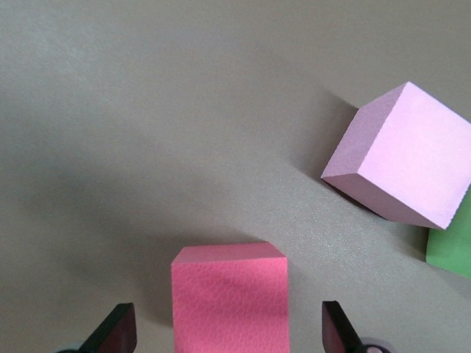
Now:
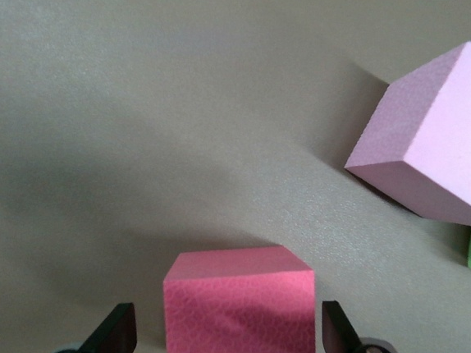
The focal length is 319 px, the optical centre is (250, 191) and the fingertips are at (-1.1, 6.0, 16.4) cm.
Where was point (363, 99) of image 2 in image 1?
[336, 121]
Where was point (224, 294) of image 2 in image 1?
[217, 274]
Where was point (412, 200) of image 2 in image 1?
[375, 205]
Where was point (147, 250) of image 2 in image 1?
[156, 244]
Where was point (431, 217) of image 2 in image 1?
[392, 220]
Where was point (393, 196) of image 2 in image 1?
[361, 202]
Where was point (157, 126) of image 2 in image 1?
[166, 142]
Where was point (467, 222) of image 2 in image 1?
[415, 223]
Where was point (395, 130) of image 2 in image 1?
[356, 148]
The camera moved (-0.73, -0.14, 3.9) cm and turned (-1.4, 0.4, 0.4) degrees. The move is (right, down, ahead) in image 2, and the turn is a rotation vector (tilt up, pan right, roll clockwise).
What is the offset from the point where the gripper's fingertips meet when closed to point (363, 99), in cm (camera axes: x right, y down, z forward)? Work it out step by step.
In image 1: (336, 121)
Lens distortion: small
With the camera's turn undone = (336, 121) rotated by (1.4, -0.4, -0.4) degrees = (334, 112)
Parallax in x = 334 - 363 = -29 px
Pixels from centre = 334 - 250 = 84 px
Depth = (focal length × move right - pixels from centre × move ahead) / parallax = (319 × (-0.73) - 84 × 3.9) / (-29) = (-232.87 - 327.6) / (-29) = -560.47 / (-29) = 19.3 cm
Right of the camera = (x - centre x) × depth / focal length = (363 - 250) × 19.3 / 319 = 6.8 cm
Down from the camera = (y - centre y) × depth / focal length = (99 - 191) × 19.3 / 319 = -5.6 cm
From the fingertips = (right, down, depth) - fingertips = (6.8, -5.6, 19.3) - (-1.1, 6.0, 16.4) = (7.9, -11.6, 2.9) cm
If I closed now, would that point be between the fingertips? no
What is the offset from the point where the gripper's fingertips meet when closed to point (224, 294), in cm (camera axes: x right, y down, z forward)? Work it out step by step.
In image 1: (217, 274)
Lens distortion: small
With the camera's turn undone = (217, 274) rotated by (1.4, -0.4, -0.4) degrees = (216, 266)
Parallax in y = 266 - 294 = -28 px
Pixels from centre = 266 - 191 = 75 px
Depth = (focal length × move down - pixels from centre × move ahead) / parallax = (319 × (-0.14) - 75 × 3.9) / (-28) = (-44.66 - 292.5) / (-28) = -337.16 / (-28) = 12.0 cm
Right of the camera = (x - centre x) × depth / focal length = (224 - 250) × 12.0 / 319 = -1.0 cm
Down from the camera = (y - centre y) × depth / focal length = (294 - 191) × 12.0 / 319 = 3.9 cm
From the fingertips = (right, down, depth) - fingertips = (-1.0, 3.9, 12.0) - (-1.1, 6.0, 16.4) = (0.1, -2.1, -4.4) cm
If I closed now, would that point be between the fingertips? no
